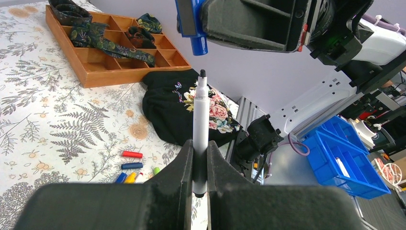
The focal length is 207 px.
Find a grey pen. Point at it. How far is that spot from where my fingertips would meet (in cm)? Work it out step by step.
Where the fingertips would meet: pixel (200, 143), depth ≈ 14.9 cm
Grey pen: pixel (200, 119), depth ≈ 11.9 cm
Ahead = object depth - fingertip depth = 11.9 - 14.9 = -3.0 cm
Right of the fingertips ≈ 0.1 cm
Down from the fingertips ≈ -1.8 cm
Total distance = √(ahead² + right² + down²) = √((-3.0)² + 0.1² + (-1.8)²) = 3.5 cm
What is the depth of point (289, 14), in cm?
14.6
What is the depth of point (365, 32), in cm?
27.5
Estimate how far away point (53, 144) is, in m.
0.375
